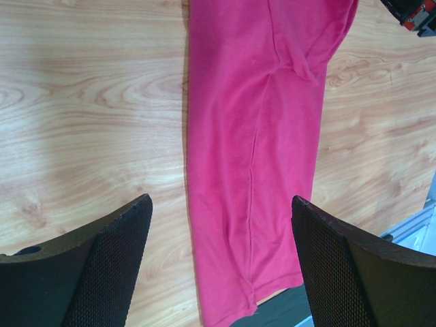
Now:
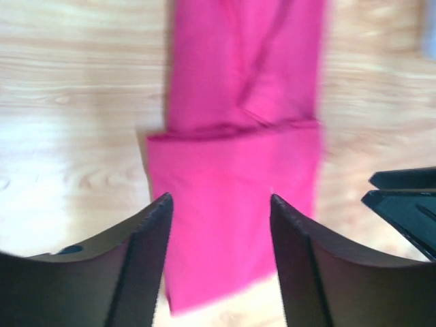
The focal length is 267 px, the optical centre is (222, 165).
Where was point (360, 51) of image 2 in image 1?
out of view
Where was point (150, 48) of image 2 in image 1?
out of view
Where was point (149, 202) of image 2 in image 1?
[165, 120]
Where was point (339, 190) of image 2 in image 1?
[343, 116]
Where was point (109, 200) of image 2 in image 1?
[125, 117]
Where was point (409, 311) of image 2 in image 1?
on the gripper
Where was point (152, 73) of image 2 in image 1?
out of view
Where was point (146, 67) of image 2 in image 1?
out of view
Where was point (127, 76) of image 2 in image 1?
out of view
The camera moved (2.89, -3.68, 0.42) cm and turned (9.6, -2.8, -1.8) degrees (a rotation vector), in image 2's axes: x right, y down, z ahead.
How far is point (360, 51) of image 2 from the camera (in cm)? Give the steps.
In image 1: out of view, so can't triangulate
Depth by eye ~ 33.2 cm
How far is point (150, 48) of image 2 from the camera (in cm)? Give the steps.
In image 1: out of view, so can't triangulate
Depth by eye ~ 22.4 cm
